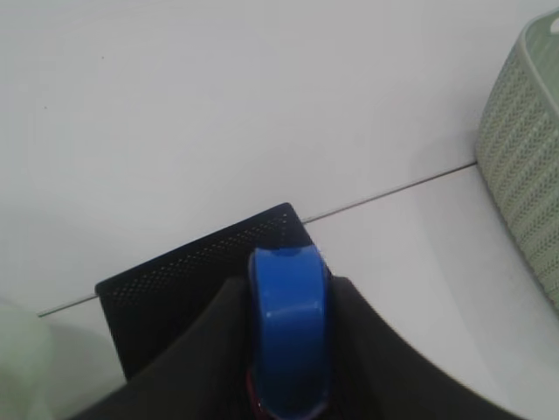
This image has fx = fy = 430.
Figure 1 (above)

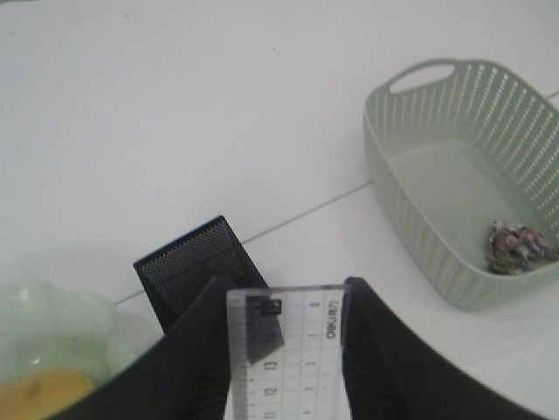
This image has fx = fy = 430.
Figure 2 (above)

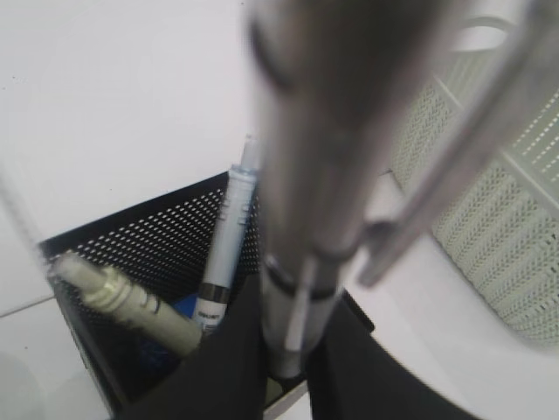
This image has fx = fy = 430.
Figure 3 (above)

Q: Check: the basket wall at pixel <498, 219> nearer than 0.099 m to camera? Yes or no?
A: No
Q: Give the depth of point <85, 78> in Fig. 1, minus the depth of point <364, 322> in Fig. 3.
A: 0.190 m
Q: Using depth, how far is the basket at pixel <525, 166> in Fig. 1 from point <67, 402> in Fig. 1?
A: 0.266 m
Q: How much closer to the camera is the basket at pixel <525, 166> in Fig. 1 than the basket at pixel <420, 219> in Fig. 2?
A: 0.087 m
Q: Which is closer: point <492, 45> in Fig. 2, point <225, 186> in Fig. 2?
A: Point <225, 186> in Fig. 2
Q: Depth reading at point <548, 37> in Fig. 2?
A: 0.552 m
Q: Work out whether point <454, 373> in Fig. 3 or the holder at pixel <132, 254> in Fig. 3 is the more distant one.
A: Point <454, 373> in Fig. 3
